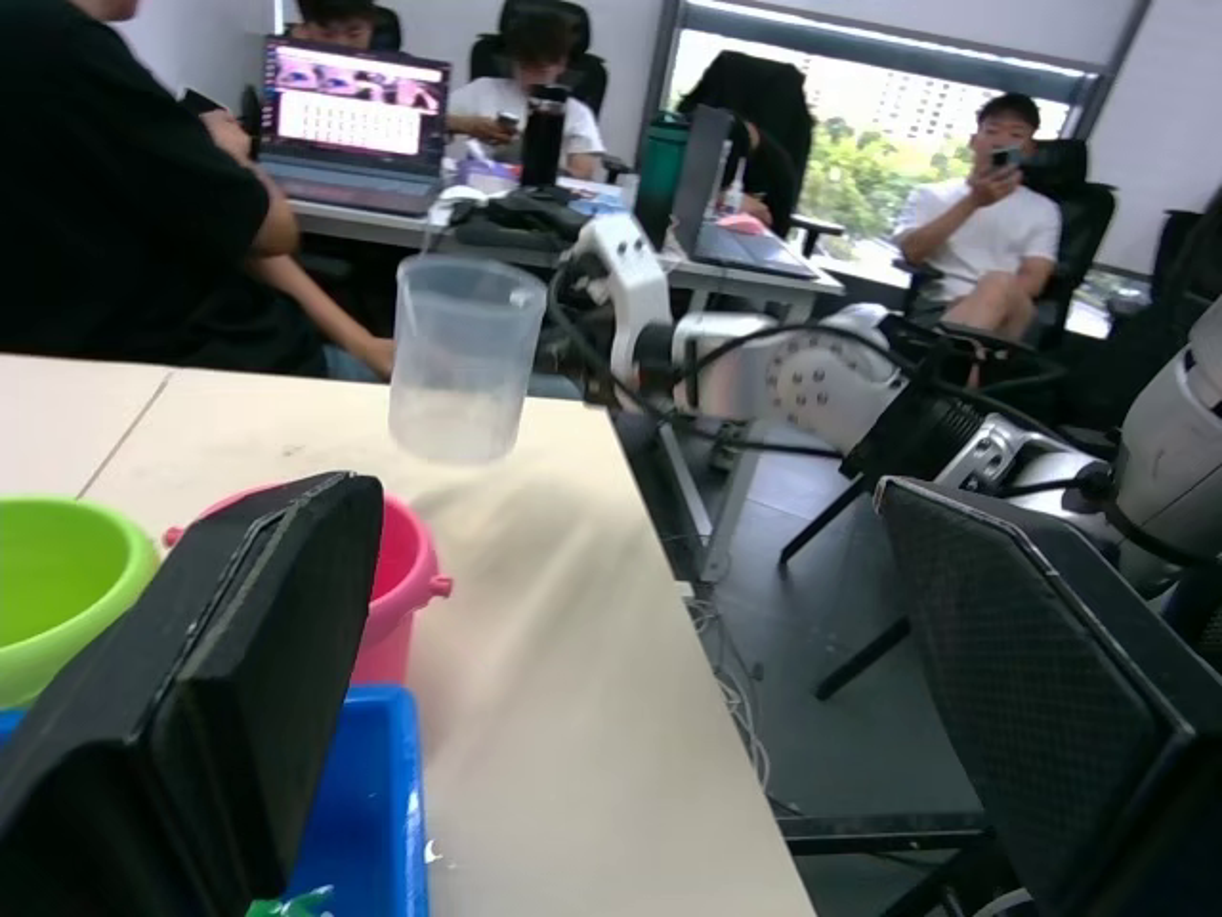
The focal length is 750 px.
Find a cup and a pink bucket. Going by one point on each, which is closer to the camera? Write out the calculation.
Cup: pixel (472, 373), depth ≈ 42.4 cm
Pink bucket: pixel (409, 581), depth ≈ 28.4 cm
Depths: 28.4 < 42.4
Closer: pink bucket
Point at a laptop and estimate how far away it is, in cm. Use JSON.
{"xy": [354, 119], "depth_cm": 126.0}
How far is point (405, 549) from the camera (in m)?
0.32
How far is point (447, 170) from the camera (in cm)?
131.6
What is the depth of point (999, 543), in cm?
7.1
